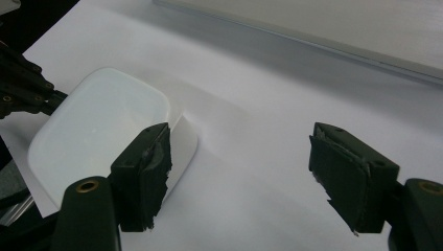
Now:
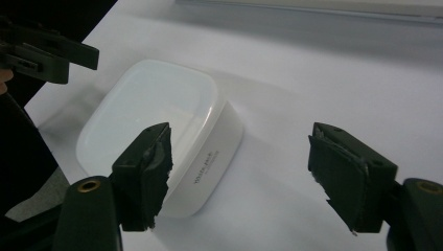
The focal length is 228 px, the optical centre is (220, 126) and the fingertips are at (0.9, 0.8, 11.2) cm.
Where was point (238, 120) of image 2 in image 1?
[192, 132]
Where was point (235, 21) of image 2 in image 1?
[207, 32]
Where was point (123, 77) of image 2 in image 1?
[82, 86]
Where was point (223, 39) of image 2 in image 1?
[192, 48]
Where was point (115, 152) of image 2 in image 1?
[69, 159]
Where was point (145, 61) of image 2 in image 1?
[105, 69]
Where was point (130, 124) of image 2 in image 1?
[87, 134]
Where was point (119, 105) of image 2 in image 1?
[76, 114]
